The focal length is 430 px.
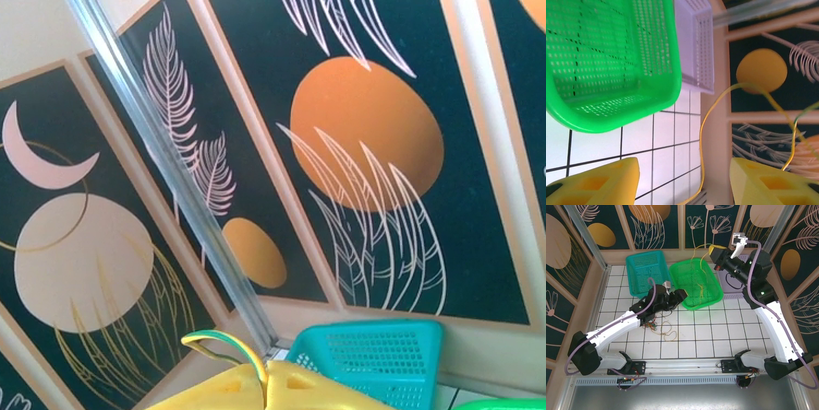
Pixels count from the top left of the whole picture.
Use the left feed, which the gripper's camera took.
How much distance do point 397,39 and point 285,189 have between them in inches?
12.51

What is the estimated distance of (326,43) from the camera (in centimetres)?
56.1

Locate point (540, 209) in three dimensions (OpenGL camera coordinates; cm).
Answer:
(30.7, -0.5, -50.2)

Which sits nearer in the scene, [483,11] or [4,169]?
[483,11]

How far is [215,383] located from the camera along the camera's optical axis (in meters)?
0.078

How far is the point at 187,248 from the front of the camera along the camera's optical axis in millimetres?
919

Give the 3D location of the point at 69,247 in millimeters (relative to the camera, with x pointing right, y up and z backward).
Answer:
(-366, -76, -752)

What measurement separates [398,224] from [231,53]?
0.359m

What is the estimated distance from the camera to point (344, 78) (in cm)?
57.0

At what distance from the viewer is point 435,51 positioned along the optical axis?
0.486 metres

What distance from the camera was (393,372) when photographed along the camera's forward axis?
29.19 inches

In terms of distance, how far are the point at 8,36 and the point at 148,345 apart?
23.88 inches

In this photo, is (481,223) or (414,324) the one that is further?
(414,324)

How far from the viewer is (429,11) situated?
469 millimetres

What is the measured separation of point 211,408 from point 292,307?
878 millimetres

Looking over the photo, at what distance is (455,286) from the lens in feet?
2.074

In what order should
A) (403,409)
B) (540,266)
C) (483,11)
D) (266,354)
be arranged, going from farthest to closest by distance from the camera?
1. (266,354)
2. (403,409)
3. (540,266)
4. (483,11)
